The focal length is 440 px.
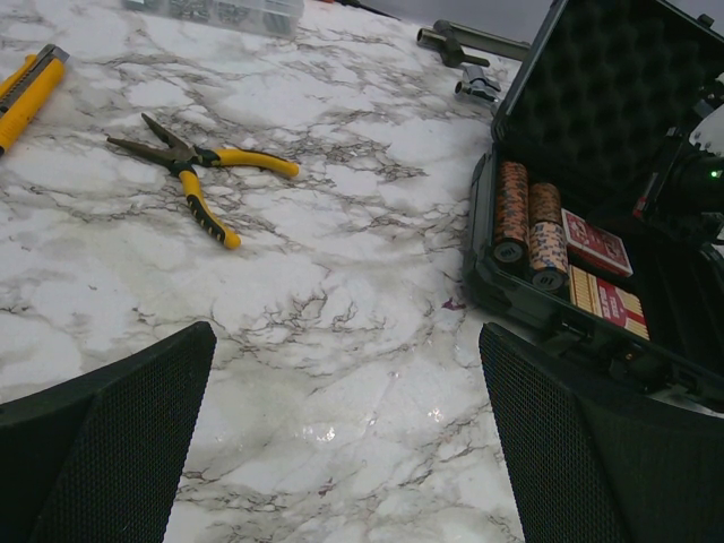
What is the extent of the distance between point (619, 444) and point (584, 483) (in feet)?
0.053

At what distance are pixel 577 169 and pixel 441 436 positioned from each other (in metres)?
0.361

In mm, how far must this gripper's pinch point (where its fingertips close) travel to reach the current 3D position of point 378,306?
248

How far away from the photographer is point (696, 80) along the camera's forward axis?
0.531 meters

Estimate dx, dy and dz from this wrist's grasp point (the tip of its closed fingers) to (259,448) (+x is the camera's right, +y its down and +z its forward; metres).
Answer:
(-0.066, 0.098, 0.152)

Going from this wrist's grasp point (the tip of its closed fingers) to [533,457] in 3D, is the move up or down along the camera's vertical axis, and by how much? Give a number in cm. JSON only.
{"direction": "down", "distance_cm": 2.5}

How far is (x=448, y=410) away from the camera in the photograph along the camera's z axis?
0.368m

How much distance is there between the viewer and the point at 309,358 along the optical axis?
1.140 feet

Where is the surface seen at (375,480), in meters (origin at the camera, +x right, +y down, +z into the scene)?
(0.007, 0.146, 0.318)

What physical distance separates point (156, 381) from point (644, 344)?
0.416m

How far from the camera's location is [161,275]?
13.34 inches

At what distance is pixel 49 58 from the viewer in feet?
1.265

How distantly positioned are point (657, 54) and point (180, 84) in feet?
1.786

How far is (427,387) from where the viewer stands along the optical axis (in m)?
0.372

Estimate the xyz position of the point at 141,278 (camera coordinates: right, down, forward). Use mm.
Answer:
(-168, 1, 332)

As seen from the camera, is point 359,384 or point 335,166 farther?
point 335,166

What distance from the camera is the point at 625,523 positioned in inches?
2.80

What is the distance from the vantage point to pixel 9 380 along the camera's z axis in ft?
0.886

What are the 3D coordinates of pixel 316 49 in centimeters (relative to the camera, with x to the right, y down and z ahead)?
(-6.3, -29.2, 56.5)

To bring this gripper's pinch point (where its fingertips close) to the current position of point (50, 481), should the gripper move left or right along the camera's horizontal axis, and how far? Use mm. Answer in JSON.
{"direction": "left", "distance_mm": 46}

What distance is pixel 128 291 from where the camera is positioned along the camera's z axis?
324 mm

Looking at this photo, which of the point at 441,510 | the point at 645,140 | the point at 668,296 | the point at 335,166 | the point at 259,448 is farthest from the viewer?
the point at 645,140

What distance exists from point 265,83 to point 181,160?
167 millimetres

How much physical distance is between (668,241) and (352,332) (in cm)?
43.3

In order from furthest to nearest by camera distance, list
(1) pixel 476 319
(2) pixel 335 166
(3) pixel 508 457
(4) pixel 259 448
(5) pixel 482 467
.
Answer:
1. (2) pixel 335 166
2. (1) pixel 476 319
3. (5) pixel 482 467
4. (4) pixel 259 448
5. (3) pixel 508 457

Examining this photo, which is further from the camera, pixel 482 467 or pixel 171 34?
pixel 171 34
